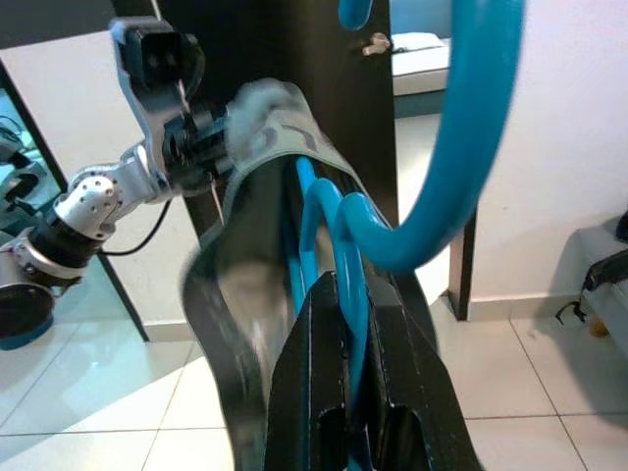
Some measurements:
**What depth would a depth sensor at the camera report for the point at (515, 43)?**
~6.0 cm

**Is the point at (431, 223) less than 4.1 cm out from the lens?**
no

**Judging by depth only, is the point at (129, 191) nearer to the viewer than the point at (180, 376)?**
yes

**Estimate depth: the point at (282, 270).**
~16.9 cm

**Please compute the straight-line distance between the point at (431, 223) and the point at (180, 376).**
~132.5 cm

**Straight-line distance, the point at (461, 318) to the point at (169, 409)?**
~89.7 cm

